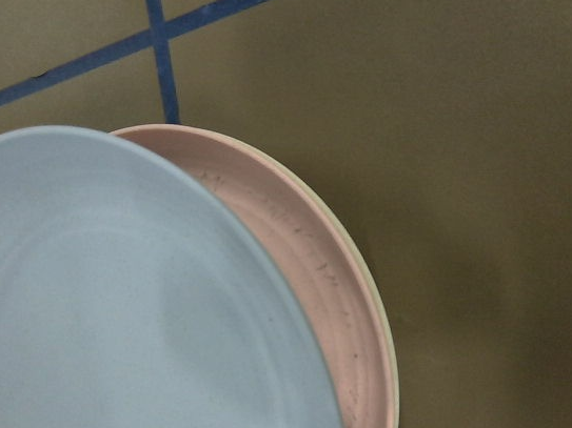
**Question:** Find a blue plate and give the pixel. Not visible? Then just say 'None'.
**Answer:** 100,324

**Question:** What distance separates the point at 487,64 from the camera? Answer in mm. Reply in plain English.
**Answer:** The camera is 195 mm from the point at 487,64.

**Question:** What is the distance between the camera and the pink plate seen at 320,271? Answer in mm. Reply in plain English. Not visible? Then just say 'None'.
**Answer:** Close to 209 mm.

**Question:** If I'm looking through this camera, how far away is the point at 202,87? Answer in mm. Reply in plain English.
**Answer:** Estimated at 255 mm.

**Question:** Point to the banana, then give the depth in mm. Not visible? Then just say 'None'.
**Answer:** None

